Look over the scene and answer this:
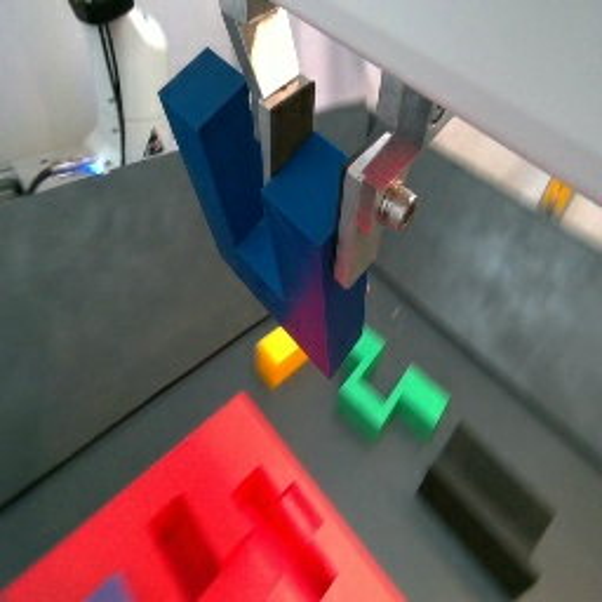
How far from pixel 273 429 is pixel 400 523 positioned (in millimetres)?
166

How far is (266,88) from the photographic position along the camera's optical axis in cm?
12.8

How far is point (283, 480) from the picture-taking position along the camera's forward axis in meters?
0.358

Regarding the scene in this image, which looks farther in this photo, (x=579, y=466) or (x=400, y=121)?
(x=579, y=466)

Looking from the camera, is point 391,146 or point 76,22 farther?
point 76,22

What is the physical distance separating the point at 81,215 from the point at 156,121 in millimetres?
206

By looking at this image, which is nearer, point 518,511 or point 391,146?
point 391,146

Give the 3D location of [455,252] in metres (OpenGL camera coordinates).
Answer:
(0.273, 0.065, -0.622)

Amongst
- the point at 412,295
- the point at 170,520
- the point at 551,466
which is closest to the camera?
the point at 170,520

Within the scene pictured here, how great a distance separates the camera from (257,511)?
375 mm

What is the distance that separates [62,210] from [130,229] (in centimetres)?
7.1

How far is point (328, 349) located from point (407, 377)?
1.137 ft

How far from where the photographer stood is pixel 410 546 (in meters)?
0.395

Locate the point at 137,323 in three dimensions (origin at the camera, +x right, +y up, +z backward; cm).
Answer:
(-18.6, -1.8, -43.8)

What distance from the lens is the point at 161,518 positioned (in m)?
0.330

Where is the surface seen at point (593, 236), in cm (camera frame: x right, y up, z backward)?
(49.9, 8.4, -60.6)

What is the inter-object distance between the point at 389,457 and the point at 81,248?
40.4cm

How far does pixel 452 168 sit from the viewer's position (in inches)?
25.51

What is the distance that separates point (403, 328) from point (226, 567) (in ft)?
1.303

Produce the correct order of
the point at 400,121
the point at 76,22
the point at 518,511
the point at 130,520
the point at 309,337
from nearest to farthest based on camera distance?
the point at 400,121
the point at 309,337
the point at 130,520
the point at 518,511
the point at 76,22

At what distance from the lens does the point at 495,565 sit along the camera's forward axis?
38.0cm

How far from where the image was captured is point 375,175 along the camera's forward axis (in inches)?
4.29

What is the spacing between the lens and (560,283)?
1.812ft
